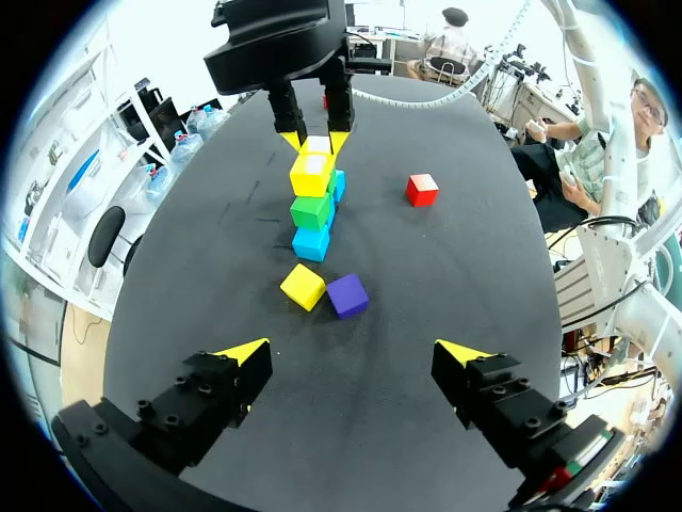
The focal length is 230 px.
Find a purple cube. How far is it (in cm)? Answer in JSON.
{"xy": [348, 298], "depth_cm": 19.8}
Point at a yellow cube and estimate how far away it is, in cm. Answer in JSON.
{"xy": [304, 287], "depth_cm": 20.3}
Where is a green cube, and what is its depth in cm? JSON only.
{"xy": [311, 212], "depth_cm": 20.4}
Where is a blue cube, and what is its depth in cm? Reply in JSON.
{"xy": [311, 244], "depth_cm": 22.2}
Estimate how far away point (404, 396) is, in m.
0.182
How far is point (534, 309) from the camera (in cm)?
21.2
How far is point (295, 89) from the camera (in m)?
0.493
